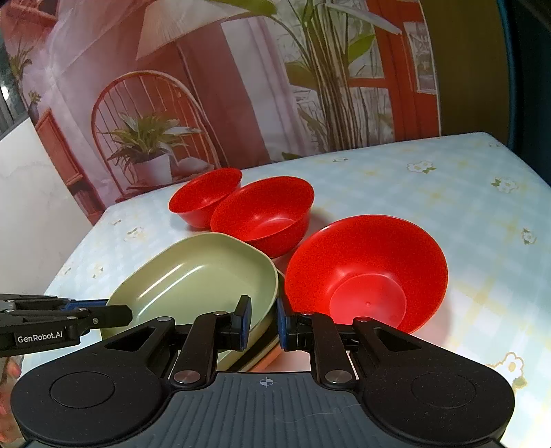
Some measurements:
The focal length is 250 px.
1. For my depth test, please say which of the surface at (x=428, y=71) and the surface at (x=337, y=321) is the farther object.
The surface at (x=428, y=71) lies farther out.
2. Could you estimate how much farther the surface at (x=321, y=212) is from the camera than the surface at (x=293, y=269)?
Roughly 4.7 inches farther from the camera.
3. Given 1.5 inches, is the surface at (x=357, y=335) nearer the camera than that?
No.
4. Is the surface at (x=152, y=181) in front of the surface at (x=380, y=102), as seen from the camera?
No.
